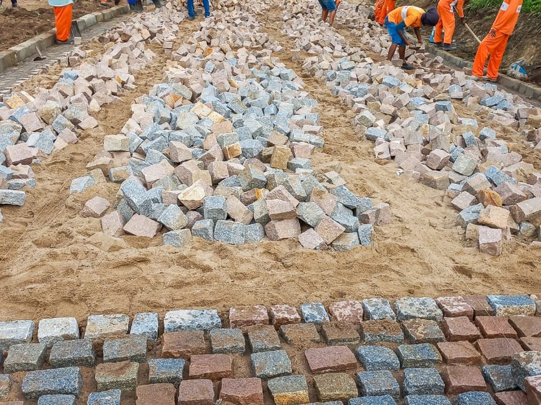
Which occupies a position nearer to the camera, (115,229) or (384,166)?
(115,229)

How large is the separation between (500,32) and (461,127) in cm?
423

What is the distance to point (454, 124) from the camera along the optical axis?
598cm

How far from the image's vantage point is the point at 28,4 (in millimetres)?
13602

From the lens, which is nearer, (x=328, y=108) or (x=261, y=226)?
(x=261, y=226)

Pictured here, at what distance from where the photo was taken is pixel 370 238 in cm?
373

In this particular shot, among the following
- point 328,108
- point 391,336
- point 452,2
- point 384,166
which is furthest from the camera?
point 452,2

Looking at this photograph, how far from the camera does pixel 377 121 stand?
5926mm

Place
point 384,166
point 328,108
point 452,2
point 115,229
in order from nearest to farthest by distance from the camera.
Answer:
point 115,229 → point 384,166 → point 328,108 → point 452,2

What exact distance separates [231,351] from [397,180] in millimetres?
2784

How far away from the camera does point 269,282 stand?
3209 mm

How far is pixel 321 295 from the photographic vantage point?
312 centimetres

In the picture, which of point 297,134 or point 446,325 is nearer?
point 446,325

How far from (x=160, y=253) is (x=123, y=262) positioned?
0.26 m

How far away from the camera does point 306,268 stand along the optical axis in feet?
11.1

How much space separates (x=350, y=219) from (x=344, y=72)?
473 centimetres

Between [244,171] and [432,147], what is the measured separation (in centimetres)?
240

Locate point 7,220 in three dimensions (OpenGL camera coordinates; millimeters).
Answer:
(-2143, -150, -3799)

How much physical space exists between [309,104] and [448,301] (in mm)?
4035

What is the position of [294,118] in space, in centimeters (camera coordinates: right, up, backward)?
(31, 105, -578)

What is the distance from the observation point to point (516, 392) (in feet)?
7.95

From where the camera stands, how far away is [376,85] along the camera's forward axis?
732cm

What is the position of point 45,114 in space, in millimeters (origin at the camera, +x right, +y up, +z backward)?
(-2583, 1009, -5362)
